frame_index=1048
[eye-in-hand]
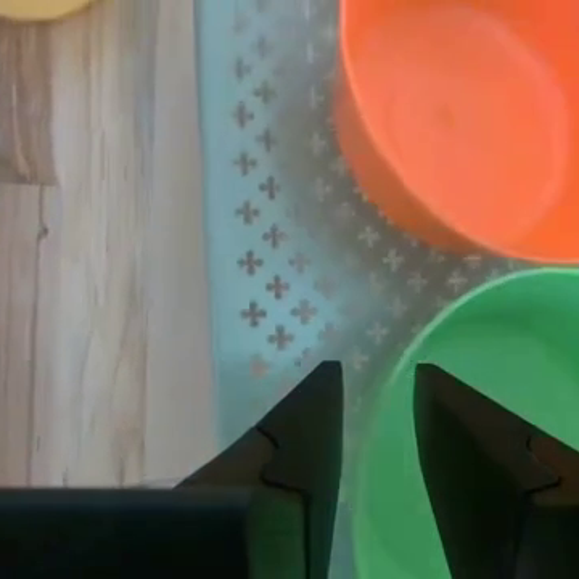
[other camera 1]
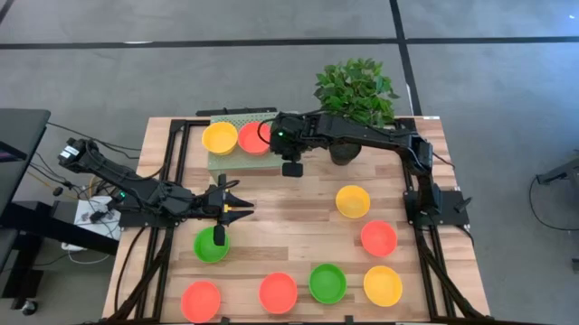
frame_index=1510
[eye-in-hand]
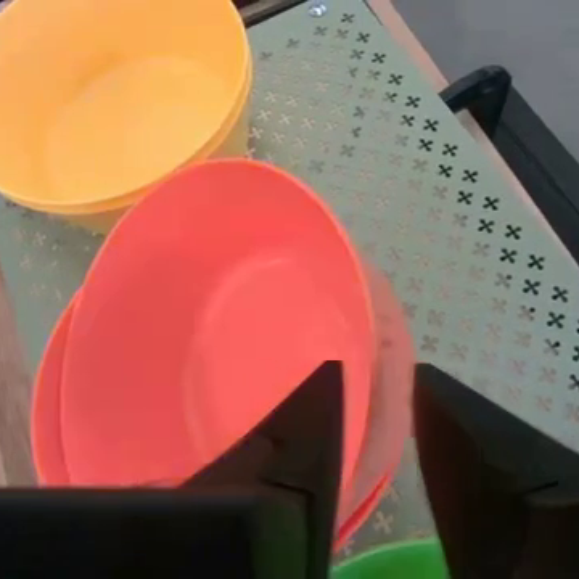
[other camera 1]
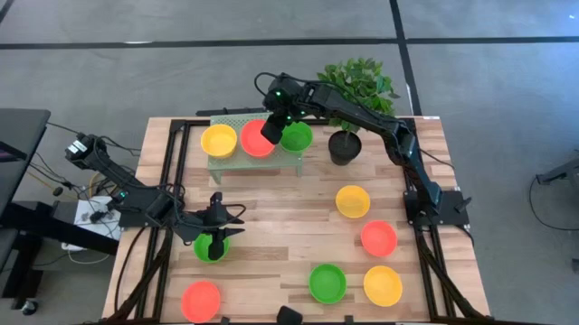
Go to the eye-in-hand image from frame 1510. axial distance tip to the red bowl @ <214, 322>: 8cm.
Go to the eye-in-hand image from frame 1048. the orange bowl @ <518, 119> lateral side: Right.
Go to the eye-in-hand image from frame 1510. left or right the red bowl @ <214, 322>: Left.
